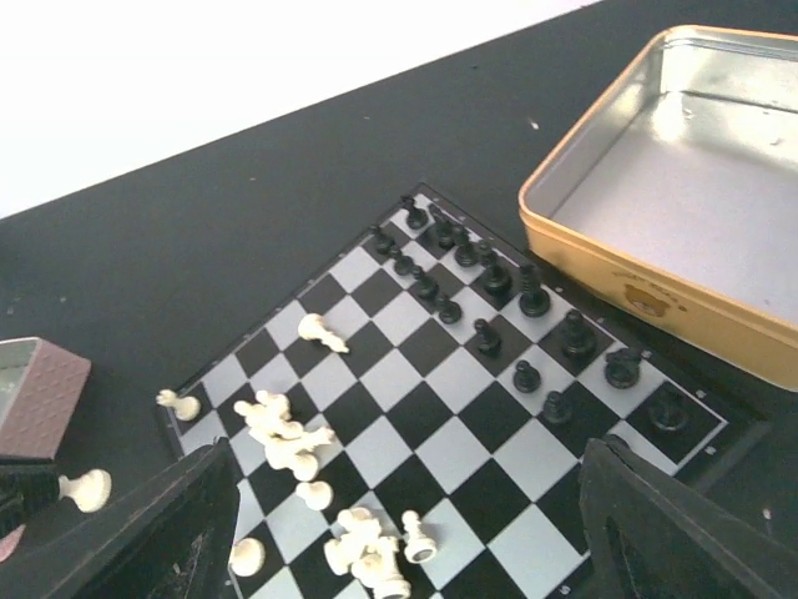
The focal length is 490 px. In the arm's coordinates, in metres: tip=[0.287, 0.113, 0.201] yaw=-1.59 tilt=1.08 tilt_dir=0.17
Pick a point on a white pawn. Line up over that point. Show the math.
White pawn: at (90, 492)
Going straight down, the gripper lands at: (531, 565)
Gap right in the image ≈ -0.193 m
Gap up in the image ≈ 0.027 m
Image right, in the arm's axes = (cos(yaw), sin(yaw)) = (cos(-1.59), sin(-1.59)) = (-0.019, -1.000)
Image up, in the arm's axes = (-sin(yaw), cos(yaw)) = (1.000, -0.019)
Move = gap right · image right + gap up · image up = -0.193 · (-0.019, -1.000) + 0.027 · (1.000, -0.019) = (0.031, 0.192) m
Target = tip + move = (0.287, 0.113) + (0.031, 0.192) = (0.318, 0.305) m
Distance to move = √(0.031² + 0.192²) = 0.194 m
Lined up to begin with (within 0.02 m)? 0.194 ≥ 0.02, so no
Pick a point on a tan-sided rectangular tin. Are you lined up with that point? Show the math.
Tan-sided rectangular tin: at (663, 202)
Going straight down, the gripper lands at: (531, 565)
Gap right in the image ≈ 0.115 m
Gap up in the image ≈ 0.209 m
Image right, in the arm's axes = (cos(yaw), sin(yaw)) = (cos(-1.59), sin(-1.59)) = (-0.019, -1.000)
Image up, in the arm's axes = (-sin(yaw), cos(yaw)) = (1.000, -0.019)
Move = gap right · image right + gap up · image up = 0.115 · (-0.019, -1.000) + 0.209 · (1.000, -0.019) = (0.207, -0.119) m
Target = tip + move = (0.287, 0.113) + (0.207, -0.119) = (0.494, -0.006) m
Distance to move = √(0.207² + (-0.119)²) = 0.239 m
Lined up (within 0.02 m)? 0.239 ≥ 0.02, so no
